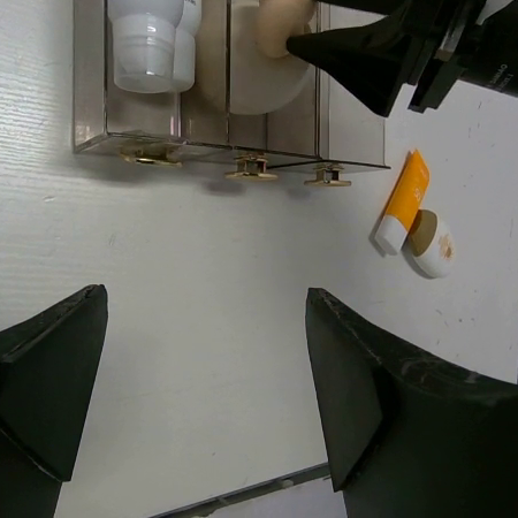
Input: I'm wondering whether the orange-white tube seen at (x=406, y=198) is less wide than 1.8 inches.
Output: yes
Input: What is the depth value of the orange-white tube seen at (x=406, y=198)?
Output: I'd say 0.464 metres.
